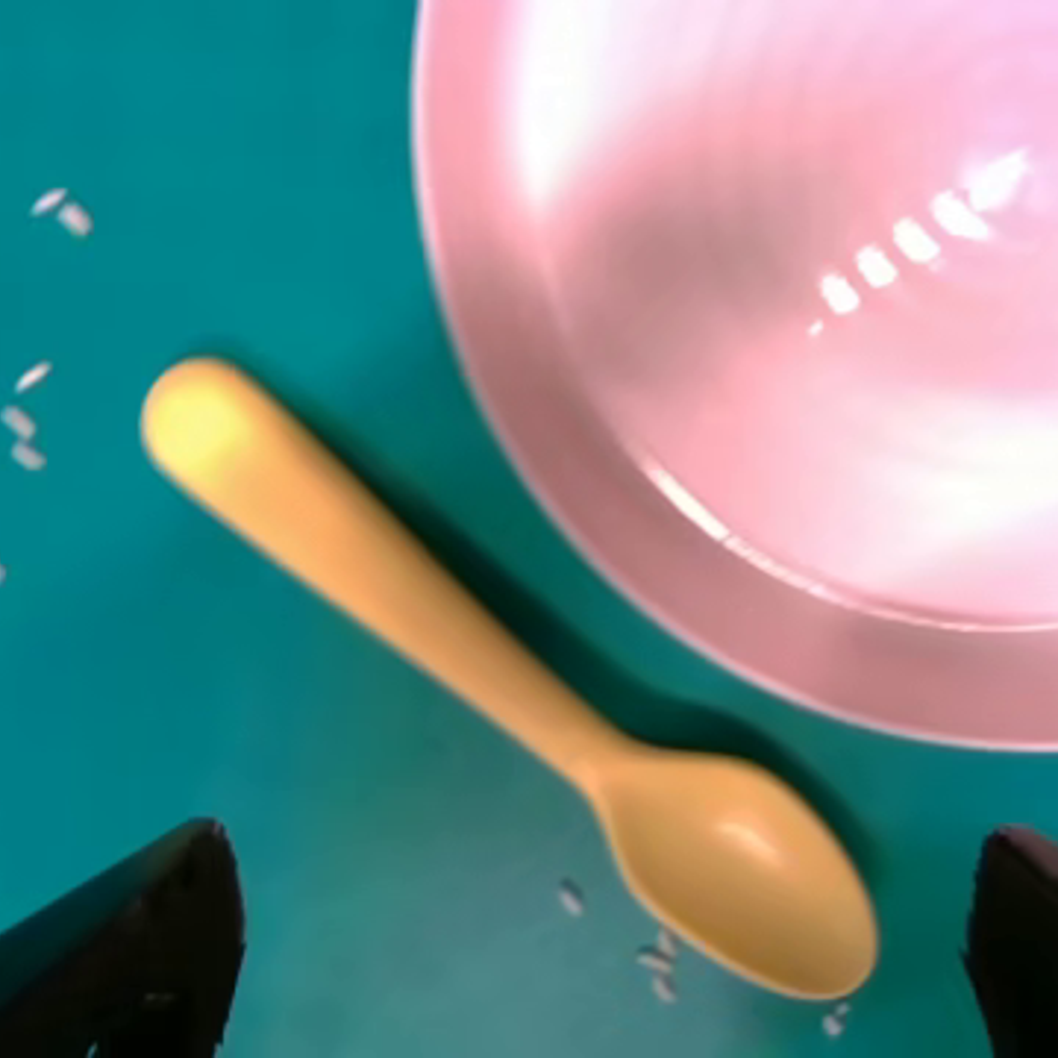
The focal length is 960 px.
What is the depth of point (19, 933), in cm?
7.0
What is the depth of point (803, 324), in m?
0.152
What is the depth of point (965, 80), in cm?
14.4
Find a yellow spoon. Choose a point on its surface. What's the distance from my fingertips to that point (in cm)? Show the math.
Where the fingertips would meet: at (600, 875), depth ≈ 9.5 cm
Yellow spoon: at (733, 856), depth ≈ 16.8 cm
Ahead = object depth - fingertip depth = 16.8 - 9.5 = 7.3 cm
Right of the fingertips ≈ 2.3 cm
Down from the fingertips ≈ 2.4 cm
Distance = sqrt(ahead^2 + right^2 + down^2) = sqrt(7.3^2 + 2.3^2 + 2.4^2) = 8.0 cm
